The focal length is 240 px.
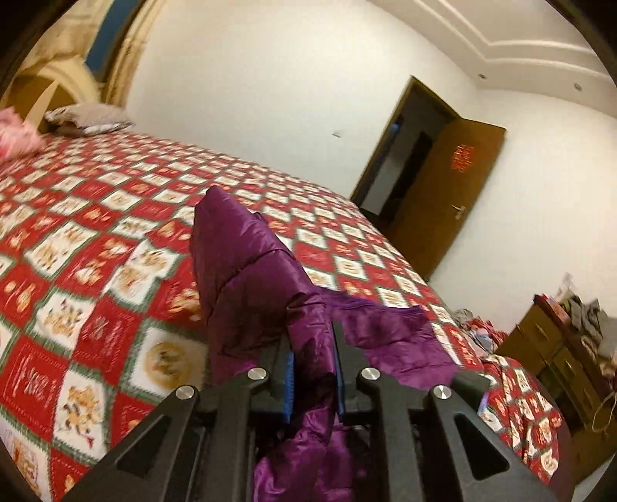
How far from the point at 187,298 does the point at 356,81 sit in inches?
92.68

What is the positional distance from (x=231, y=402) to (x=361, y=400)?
0.043 m

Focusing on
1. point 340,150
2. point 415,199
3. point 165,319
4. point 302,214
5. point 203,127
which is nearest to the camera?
point 165,319

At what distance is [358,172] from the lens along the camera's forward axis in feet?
7.424

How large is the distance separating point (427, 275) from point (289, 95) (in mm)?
2178

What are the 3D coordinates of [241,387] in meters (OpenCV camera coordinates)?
(-0.024, 0.041, 0.070)

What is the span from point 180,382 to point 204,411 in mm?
155

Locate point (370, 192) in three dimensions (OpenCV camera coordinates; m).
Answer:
(1.045, -1.285, 3.952)

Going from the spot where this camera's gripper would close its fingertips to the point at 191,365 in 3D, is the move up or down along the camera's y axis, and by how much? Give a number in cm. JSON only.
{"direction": "down", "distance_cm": 6.3}

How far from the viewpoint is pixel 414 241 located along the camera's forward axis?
2.474m

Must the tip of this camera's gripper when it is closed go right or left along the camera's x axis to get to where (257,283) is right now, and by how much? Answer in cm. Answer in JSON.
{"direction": "left", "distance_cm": 2.9}

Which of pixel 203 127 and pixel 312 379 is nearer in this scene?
pixel 312 379

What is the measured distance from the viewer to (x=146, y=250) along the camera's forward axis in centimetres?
30.0

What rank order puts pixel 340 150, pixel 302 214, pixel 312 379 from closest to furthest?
pixel 312 379 → pixel 302 214 → pixel 340 150

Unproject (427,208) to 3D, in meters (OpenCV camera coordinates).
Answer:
(1.282, -0.639, 2.356)

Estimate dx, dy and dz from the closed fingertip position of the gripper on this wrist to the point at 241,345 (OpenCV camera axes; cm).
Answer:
(-4.2, 1.3, 0.3)

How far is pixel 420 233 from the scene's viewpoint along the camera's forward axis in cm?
240.3

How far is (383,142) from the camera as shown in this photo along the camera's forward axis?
6.951ft

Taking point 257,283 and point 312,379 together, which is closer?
point 312,379

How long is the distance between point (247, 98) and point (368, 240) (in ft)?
5.776

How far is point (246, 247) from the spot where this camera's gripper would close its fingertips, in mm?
59

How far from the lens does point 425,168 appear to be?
2.415 metres

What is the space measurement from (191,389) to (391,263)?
0.707m

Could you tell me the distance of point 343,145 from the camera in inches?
81.53

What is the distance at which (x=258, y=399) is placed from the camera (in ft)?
0.231

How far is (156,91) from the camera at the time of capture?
1320 millimetres

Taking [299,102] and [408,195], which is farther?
[408,195]
